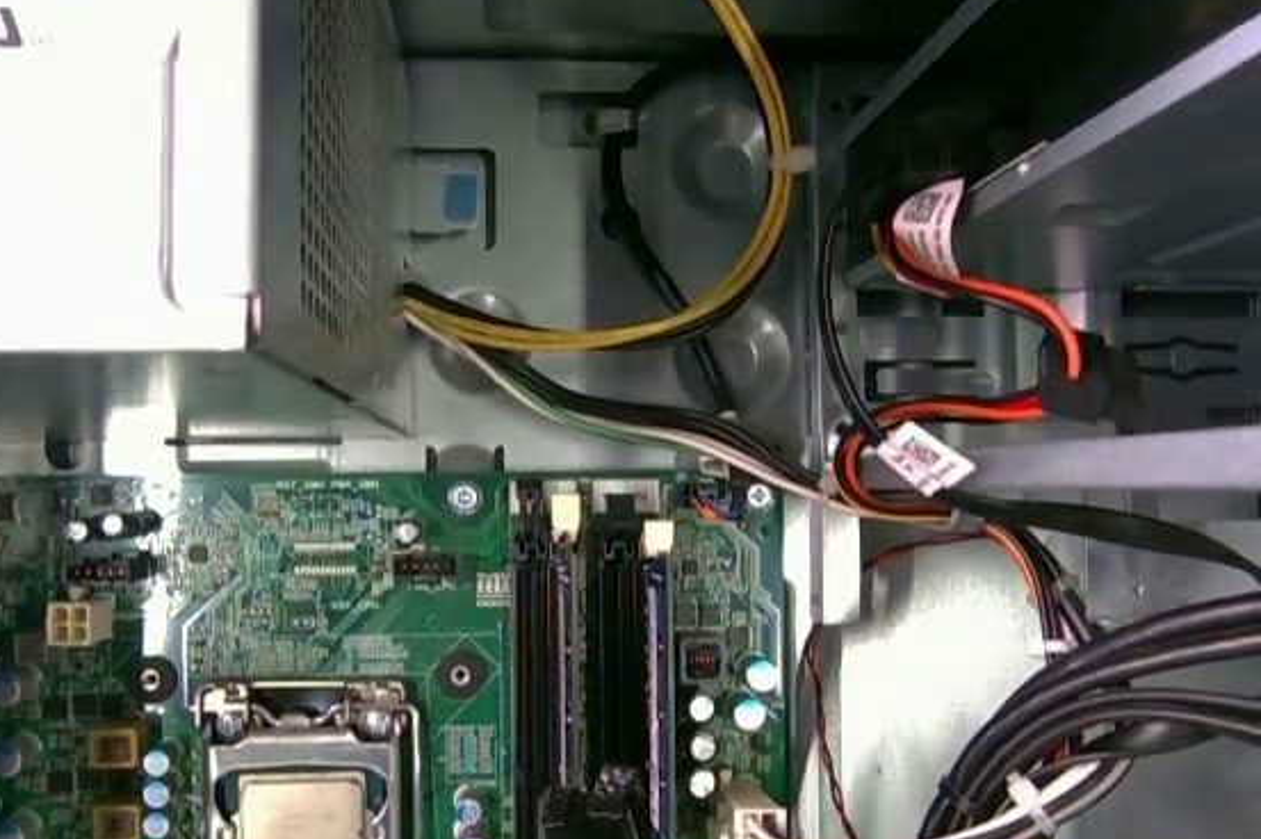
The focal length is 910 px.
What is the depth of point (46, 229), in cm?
8.0
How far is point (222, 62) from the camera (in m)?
0.08
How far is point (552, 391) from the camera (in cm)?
21.5
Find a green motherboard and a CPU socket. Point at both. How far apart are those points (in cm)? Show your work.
Green motherboard: at (128, 723), depth ≈ 21.5 cm
CPU socket: at (311, 794), depth ≈ 21.4 cm
Gap across the image ≈ 4.7 cm
Depth gap = 21.5 − 21.4 = 0.1 cm
Total distance = √(gap across the image² + depth gap²) = √(4.7² + 0.1²) = 4.7 cm
